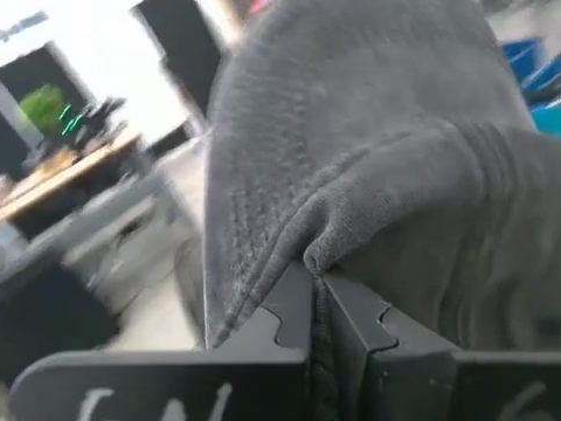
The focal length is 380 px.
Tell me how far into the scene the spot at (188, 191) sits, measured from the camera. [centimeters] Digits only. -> 356.2
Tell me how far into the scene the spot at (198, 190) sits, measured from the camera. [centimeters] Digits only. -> 349.2
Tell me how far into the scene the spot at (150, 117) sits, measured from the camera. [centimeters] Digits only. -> 439.5
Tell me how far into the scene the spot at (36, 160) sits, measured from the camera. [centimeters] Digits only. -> 232.9
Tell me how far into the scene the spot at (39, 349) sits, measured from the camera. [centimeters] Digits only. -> 181.1
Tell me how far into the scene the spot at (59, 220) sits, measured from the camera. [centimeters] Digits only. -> 230.6
